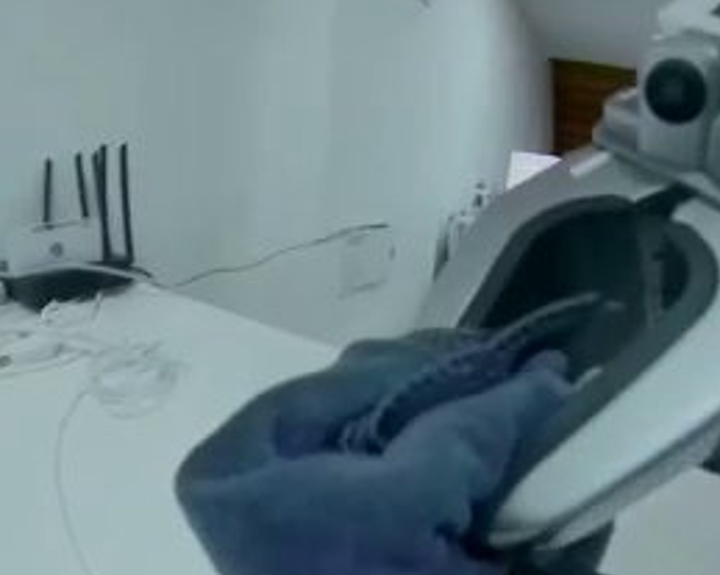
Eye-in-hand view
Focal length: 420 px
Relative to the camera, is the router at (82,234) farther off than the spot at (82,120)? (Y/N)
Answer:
N.
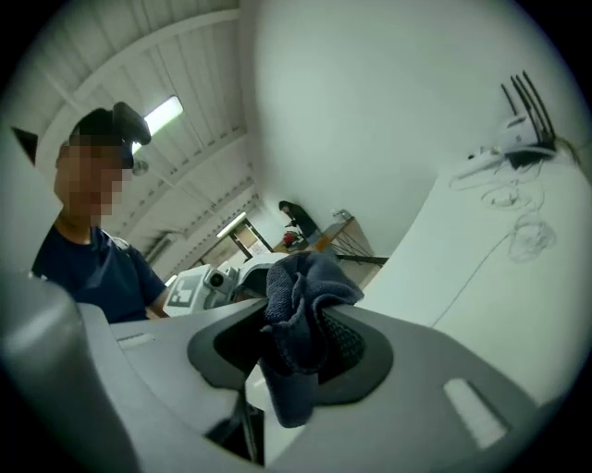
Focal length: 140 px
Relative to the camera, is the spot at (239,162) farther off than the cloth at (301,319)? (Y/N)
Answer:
Y.
